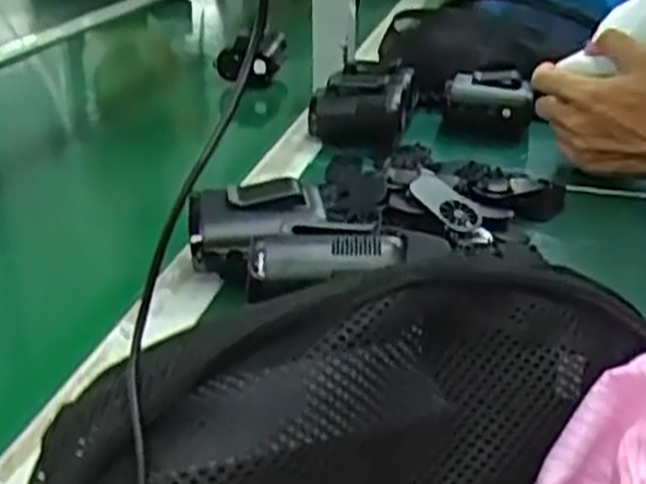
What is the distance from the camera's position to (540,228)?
617 millimetres

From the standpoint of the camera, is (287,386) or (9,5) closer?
(287,386)

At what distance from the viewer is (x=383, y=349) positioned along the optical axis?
317 millimetres

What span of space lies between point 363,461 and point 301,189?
245 mm

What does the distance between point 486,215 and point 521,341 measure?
275 mm

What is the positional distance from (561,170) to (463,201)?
160 mm

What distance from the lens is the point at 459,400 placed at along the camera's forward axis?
12.99 inches

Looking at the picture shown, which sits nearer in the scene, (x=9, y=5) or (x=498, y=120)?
(x=498, y=120)

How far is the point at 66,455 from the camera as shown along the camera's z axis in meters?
0.297

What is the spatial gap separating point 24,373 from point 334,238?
2.576 feet

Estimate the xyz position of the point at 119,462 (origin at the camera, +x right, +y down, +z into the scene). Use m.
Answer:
(-0.067, 0.073, 0.286)

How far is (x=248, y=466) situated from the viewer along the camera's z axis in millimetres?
293

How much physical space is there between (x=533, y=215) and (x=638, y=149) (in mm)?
119

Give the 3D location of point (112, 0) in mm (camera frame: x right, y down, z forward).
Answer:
(-361, -417, 1496)

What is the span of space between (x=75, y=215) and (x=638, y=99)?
3.601 ft

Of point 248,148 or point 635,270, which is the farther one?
point 248,148

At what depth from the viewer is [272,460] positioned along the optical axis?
300mm

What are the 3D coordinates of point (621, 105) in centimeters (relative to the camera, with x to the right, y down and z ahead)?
(23.6, -10.8, 67.1)

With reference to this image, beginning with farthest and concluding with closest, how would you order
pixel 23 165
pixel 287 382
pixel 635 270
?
pixel 23 165
pixel 635 270
pixel 287 382

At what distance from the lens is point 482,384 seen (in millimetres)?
331

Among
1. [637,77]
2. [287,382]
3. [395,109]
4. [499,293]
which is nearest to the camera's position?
[287,382]

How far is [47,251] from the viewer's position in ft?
4.919

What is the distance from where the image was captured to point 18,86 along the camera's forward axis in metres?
1.401
